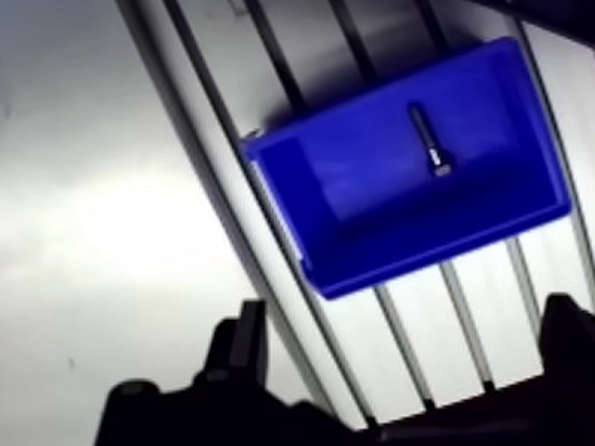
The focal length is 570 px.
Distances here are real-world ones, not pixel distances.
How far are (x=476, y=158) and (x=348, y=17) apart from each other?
0.124 metres

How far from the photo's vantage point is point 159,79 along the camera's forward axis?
1.207 feet

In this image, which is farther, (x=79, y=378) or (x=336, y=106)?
(x=79, y=378)

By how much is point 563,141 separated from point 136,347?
1.163ft

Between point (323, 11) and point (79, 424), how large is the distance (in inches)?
16.31

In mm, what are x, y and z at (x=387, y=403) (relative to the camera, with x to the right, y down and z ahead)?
(71, 144, 435)

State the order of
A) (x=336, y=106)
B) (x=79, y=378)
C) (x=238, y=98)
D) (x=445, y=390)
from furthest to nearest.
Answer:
(x=79, y=378)
(x=445, y=390)
(x=238, y=98)
(x=336, y=106)

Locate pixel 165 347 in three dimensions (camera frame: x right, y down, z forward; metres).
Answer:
(-0.104, 0.098, 0.436)

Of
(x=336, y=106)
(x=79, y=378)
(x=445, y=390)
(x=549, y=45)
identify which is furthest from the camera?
(x=79, y=378)

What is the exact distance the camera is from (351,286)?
32.9cm

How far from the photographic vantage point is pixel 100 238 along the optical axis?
412mm

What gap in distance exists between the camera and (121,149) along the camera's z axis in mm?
385

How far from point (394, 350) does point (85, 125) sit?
0.280 metres

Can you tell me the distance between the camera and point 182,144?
1.234 ft

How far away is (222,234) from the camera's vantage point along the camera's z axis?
0.395 meters

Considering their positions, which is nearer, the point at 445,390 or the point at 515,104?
the point at 515,104

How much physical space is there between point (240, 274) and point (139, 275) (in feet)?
0.261

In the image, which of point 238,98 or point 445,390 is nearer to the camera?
point 238,98

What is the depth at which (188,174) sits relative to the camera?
1.258 ft

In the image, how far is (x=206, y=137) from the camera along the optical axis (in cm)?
38.7

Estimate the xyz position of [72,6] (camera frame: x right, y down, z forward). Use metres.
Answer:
(-0.156, -0.151, 0.354)

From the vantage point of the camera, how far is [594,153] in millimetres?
344

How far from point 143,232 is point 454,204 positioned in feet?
0.714
